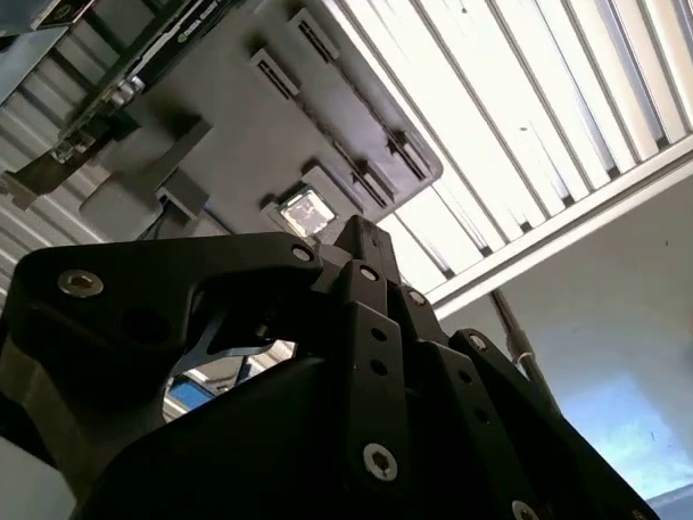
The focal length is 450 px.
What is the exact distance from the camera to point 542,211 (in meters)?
0.381

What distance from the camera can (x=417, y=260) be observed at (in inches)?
16.02

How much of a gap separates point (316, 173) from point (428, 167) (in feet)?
0.280

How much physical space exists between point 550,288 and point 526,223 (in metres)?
0.818

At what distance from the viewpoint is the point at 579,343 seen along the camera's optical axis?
1.215 m

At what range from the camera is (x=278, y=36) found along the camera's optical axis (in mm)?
300

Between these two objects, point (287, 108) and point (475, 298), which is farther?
point (475, 298)

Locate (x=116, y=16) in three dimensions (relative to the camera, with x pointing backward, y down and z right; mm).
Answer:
(-299, -164, -155)

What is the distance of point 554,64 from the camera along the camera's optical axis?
318 millimetres

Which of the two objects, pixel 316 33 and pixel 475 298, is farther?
pixel 475 298

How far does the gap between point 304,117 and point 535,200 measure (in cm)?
20.3

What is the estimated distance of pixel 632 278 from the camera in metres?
1.108

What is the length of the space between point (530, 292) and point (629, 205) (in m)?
0.791

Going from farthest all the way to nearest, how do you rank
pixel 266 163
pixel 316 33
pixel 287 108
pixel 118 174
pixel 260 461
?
pixel 266 163, pixel 287 108, pixel 316 33, pixel 118 174, pixel 260 461

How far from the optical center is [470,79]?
0.323 meters

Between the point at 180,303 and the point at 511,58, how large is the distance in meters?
0.316

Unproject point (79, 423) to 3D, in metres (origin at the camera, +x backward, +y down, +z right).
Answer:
(-0.064, 0.023, -0.038)

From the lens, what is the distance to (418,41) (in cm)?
30.9

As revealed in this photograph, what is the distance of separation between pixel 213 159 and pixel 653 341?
1321 millimetres

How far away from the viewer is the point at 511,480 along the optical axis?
69 millimetres

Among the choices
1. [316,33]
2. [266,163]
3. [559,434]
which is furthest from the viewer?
[266,163]

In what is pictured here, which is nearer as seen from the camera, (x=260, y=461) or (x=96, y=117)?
(x=260, y=461)

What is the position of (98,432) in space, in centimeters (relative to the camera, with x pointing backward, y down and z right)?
(-6.4, 2.5, -3.6)
